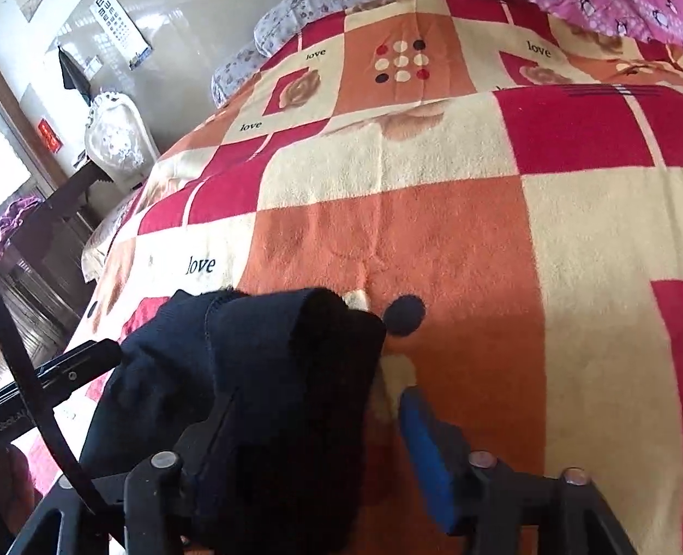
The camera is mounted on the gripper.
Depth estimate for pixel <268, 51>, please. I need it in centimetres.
85.6
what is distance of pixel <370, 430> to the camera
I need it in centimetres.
15.8
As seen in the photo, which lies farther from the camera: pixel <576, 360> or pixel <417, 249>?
pixel <417, 249>
